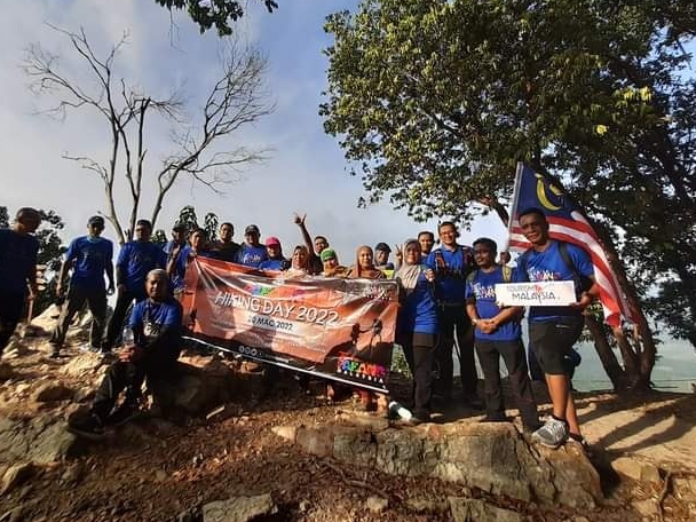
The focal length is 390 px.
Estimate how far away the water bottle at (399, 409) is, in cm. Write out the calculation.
Edges: (388, 402), (412, 419)
Actual size ≈ 32.0 cm
Apparent size = √((412 − 388)² + (419 − 402)²) = 29 px
Depth = focal length × actual size / apparent size = 390 × 32.0 / 29 = 430.3 cm
